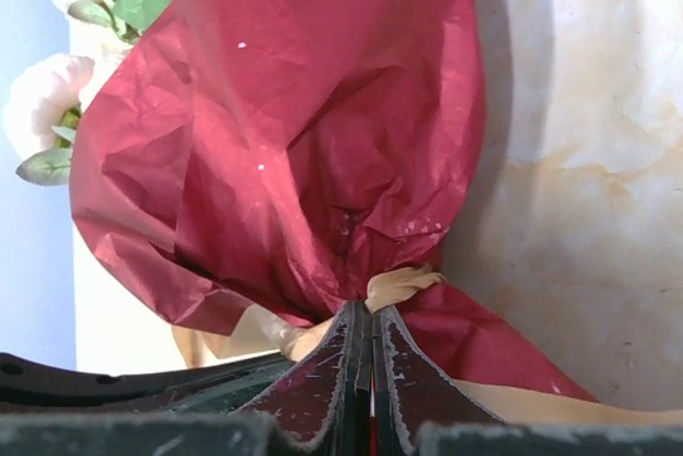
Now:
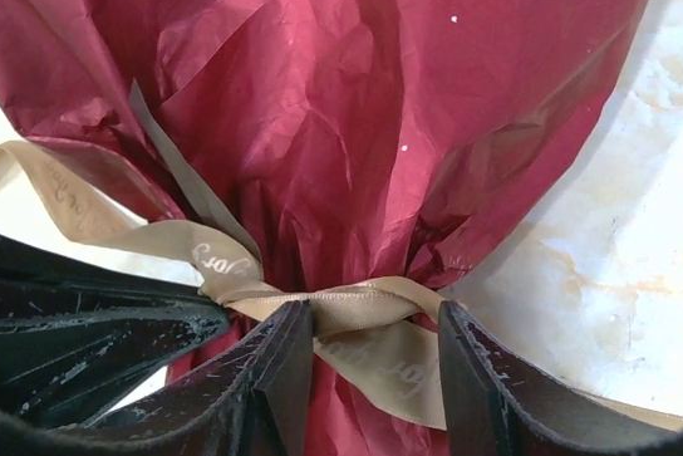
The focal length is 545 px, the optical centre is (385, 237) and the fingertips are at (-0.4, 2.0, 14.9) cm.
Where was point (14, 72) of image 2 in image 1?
[151, 283]
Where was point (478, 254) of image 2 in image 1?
[443, 209]
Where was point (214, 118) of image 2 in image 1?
[219, 231]
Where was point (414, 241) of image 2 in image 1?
[346, 230]
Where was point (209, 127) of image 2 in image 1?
[219, 239]
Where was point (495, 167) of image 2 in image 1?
[394, 127]
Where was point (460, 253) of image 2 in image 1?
[410, 218]
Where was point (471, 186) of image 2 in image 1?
[358, 157]
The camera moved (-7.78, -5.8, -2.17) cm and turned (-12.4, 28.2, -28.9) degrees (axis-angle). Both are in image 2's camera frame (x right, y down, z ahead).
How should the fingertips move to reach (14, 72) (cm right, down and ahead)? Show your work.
Same point in image 1: (151, 283)
Lens distortion: small
With the camera's turn undone = (151, 283) rotated by (12.4, -28.2, 28.9) degrees = (-255, -113)
Parallax in x = -255 - 14 = -269 px
Pixels from centre = -255 - 385 = -640 px
Depth = (focal length * move right - pixels from centre * move ahead) / parallax = (545 * (-7.78) - (-640) * (-2.17)) / (-269) = (-4240.1 - 1388.8) / (-269) = -5628.9 / (-269) = 20.9 cm
Right of the camera: about -14.5 cm
Down from the camera: about -6.4 cm
From the fingertips = (right, down, depth) - fingertips = (-14.5, -6.4, 20.9) - (-0.4, 2.0, 14.9) = (-14.1, -8.4, 6.0) cm
Is that point where the fingertips would close? no
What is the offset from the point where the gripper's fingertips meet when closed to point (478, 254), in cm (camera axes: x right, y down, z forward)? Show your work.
Same point in image 1: (443, 209)
Lens distortion: small
With the camera's turn undone = (443, 209) rotated by (12.4, -28.2, 28.9) degrees = (212, 48)
Parallax in x = 212 - 478 = -266 px
Pixels from centre = 212 - 385 = -173 px
Depth = (focal length * move right - pixels from centre * move ahead) / parallax = (545 * (-7.78) - (-173) * (-2.17)) / (-266) = (-4240.1 - 375.41) / (-266) = -4615.51 / (-266) = 17.4 cm
Right of the camera = (x - centre x) * depth / focal length = (478 - 385) * 17.4 / 545 = 3.0 cm
Down from the camera = (y - centre y) * depth / focal length = (254 - 237) * 17.4 / 545 = 0.5 cm
From the fingertips = (right, down, depth) - fingertips = (3.0, 0.5, 17.4) - (-0.4, 2.0, 14.9) = (3.4, -1.5, 2.5) cm
Is that point where the fingertips would close? no
